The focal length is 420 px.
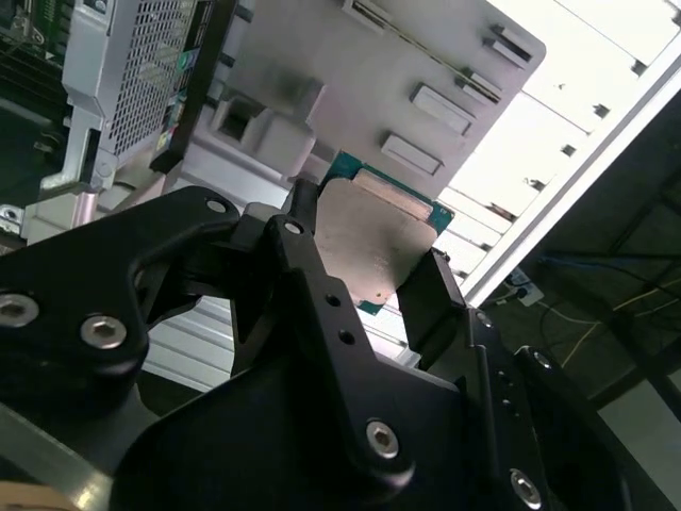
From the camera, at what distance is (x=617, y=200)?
1.23m

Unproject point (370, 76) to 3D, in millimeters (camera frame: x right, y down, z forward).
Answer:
(27, -147, 351)

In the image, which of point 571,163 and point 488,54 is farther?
point 571,163

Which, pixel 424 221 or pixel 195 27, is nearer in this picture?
pixel 424 221

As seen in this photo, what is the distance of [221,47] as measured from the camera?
339 millimetres

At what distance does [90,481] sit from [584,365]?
1893mm

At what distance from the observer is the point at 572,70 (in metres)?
0.35

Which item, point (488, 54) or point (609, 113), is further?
point (609, 113)

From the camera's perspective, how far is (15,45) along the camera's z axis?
33.8cm

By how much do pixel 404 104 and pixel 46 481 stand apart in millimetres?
359

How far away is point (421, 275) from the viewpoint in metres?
0.15

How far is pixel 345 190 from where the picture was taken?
0.14m

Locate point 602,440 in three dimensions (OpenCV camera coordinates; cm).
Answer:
(5.8, 4.1, 9.1)

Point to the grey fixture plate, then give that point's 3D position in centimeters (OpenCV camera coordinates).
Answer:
(427, 64), at (7.2, -15.4, 34.4)

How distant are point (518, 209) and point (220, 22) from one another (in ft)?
1.03

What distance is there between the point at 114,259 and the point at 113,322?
0.62 inches

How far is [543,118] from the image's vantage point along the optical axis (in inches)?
14.54

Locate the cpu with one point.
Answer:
(375, 238)

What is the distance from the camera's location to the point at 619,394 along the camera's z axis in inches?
65.15
